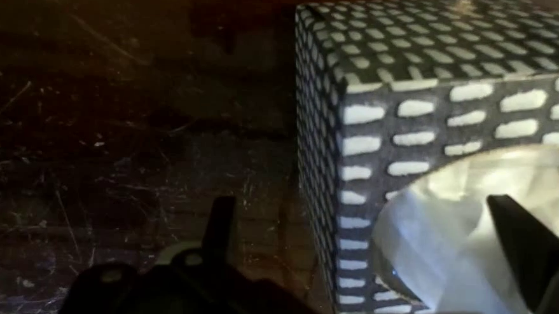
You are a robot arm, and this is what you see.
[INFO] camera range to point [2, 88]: 25.9 cm
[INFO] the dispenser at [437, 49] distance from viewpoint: 15.3 cm
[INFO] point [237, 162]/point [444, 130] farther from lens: Point [237, 162]
